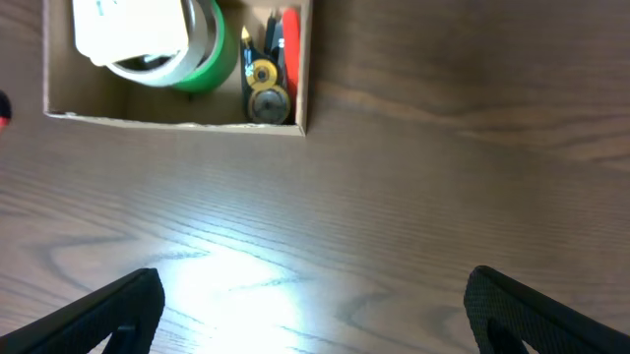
the pens located at (x=281, y=40) depth (from camera): 12.1 inches
the box wall located at (x=178, y=109) distance from lens: 13.0 inches
range to the tape roll located at (x=181, y=68): 10.2 inches
farther of the spot at pixel (x=272, y=211) and the spot at pixel (x=83, y=58): The spot at pixel (x=272, y=211)
the spot at pixel (x=306, y=186) z distance from camera: 13.2 inches
the spot at pixel (x=587, y=17) observed depth: 12.7 inches
